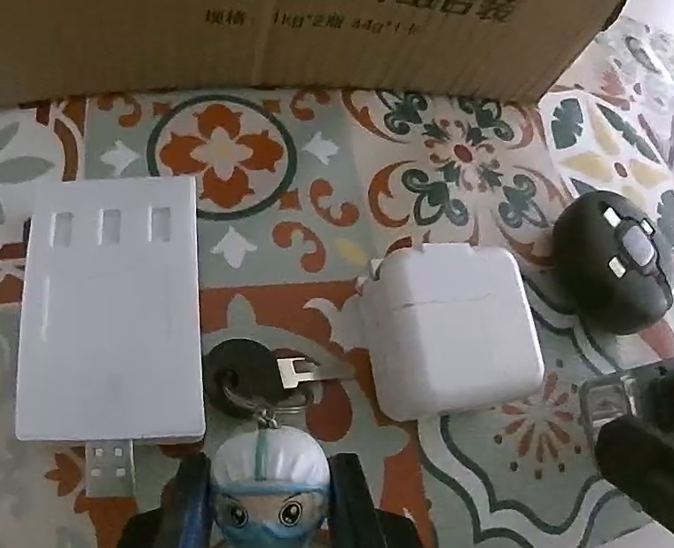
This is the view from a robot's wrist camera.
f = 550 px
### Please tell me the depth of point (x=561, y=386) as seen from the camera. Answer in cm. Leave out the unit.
17.4

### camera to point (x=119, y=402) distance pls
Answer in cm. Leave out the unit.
12.1

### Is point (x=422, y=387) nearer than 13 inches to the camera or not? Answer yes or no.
yes

